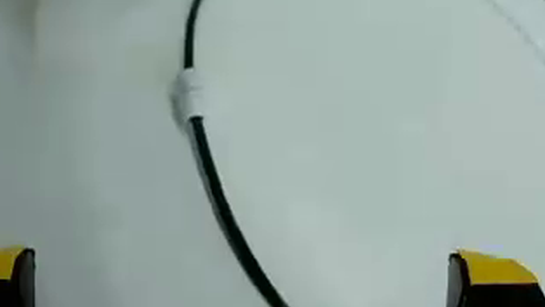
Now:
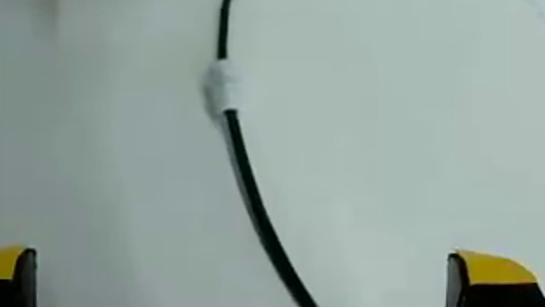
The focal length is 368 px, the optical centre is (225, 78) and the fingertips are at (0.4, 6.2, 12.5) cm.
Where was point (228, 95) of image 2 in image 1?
[193, 102]
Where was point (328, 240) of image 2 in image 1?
[298, 243]
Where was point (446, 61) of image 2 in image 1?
[414, 67]
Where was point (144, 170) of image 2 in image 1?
[116, 178]
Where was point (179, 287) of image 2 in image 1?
[155, 291]
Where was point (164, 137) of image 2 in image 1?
[133, 145]
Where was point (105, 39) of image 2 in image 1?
[79, 50]
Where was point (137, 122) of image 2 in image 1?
[109, 131]
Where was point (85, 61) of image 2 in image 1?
[61, 72]
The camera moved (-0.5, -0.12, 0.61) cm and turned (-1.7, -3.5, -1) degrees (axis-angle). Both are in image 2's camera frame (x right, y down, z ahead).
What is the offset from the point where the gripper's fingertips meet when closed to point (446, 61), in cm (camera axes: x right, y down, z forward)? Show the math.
In image 1: (414, 67)
Lens distortion: too large to triangulate
Depth by eye ≈ 24.6 cm
Right of the camera ≈ 17.0 cm
Down from the camera ≈ -1.3 cm
From the fingertips = (right, down, depth) - fingertips = (17.0, -1.3, 24.6) - (0.4, 6.2, 12.5) = (16.6, -7.5, 12.1) cm
Would closing now pinch that exact spot? no
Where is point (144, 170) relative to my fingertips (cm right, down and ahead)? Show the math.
In image 1: (116, 178)
Lens distortion: small
Corrected for the turn = (116, 178) rotated by (1.7, 3.5, 1) degrees = (139, 163)
Disparity in y = 163 - 170 = -7 px, too small to triangulate
Depth by eye ≈ 19.6 cm
Right of the camera ≈ -4.5 cm
Down from the camera ≈ 5.1 cm
From the fingertips = (right, down, depth) - fingertips = (-4.5, 5.1, 19.6) - (0.4, 6.2, 12.5) = (-4.9, -1.1, 7.1) cm
Would closing now pinch that exact spot? no
